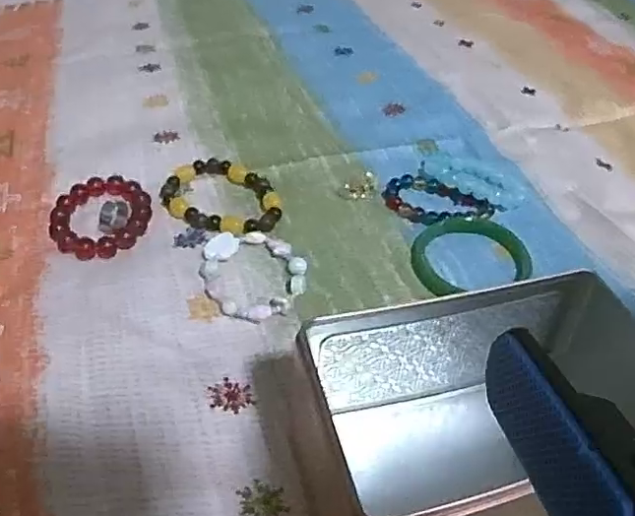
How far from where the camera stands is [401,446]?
0.268 metres

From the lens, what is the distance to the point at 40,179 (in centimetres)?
39.6

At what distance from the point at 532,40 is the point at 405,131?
0.282 m

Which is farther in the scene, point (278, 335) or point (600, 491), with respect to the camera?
point (278, 335)

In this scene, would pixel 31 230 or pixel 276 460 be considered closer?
pixel 276 460

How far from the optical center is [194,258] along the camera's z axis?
35.1 centimetres

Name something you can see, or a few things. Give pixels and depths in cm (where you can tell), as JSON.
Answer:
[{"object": "red bead bracelet", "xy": [99, 216]}, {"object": "dark multicoloured bracelet", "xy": [437, 194]}, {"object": "pale stone bracelet", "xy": [255, 275]}, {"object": "green bangle", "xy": [472, 258]}, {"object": "striped cloth", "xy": [575, 71], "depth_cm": 58.5}, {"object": "yellow-and-brown bead bracelet", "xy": [222, 196]}]

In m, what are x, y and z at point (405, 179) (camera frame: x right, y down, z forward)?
(0.062, -0.054, 0.421)

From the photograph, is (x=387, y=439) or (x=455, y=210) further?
(x=455, y=210)

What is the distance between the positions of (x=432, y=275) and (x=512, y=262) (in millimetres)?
57

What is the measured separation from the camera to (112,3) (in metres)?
0.643

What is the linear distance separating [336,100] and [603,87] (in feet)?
0.967

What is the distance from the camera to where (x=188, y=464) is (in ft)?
0.823

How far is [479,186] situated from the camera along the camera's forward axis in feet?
1.394

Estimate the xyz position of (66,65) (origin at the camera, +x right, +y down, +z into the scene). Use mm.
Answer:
(-239, -181, 522)

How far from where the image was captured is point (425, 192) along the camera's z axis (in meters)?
0.419

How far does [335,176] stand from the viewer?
0.423m

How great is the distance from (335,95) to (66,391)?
34.5cm
